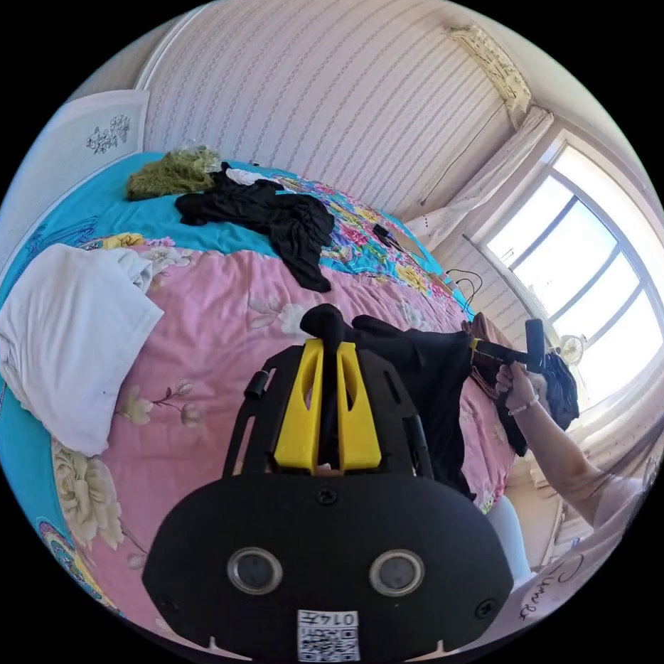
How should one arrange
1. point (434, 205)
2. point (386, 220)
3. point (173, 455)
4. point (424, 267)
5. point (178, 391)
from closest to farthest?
1. point (173, 455)
2. point (178, 391)
3. point (424, 267)
4. point (386, 220)
5. point (434, 205)

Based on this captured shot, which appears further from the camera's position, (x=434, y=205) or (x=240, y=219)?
(x=434, y=205)

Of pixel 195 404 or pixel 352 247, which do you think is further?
pixel 352 247

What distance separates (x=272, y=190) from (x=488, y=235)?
6.855 feet

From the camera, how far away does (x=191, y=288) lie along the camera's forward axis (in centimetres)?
32.6

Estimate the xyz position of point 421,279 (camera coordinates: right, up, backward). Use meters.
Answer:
(0.478, 0.283, -0.991)

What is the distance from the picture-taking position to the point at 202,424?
226 millimetres

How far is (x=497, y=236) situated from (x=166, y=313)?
8.259 feet

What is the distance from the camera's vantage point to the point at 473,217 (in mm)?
1527

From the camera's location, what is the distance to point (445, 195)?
157.6cm

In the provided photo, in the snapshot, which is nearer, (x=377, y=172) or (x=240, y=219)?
(x=240, y=219)

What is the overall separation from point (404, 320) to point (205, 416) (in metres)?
0.578

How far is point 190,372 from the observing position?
9.99 inches

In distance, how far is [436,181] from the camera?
1443 mm

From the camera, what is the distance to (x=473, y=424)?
0.492m

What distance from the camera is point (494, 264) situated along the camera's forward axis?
1.461 m

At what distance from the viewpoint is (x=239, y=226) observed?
0.526 m

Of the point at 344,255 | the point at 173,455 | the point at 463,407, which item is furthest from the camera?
the point at 344,255

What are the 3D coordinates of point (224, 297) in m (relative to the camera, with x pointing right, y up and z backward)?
(-0.212, 0.069, -0.358)

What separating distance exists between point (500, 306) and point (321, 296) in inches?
70.56

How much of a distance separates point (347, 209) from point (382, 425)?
133.6 cm

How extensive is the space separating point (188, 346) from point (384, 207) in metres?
1.964

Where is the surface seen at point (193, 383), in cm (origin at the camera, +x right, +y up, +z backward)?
(-20.6, -7.5, -24.9)
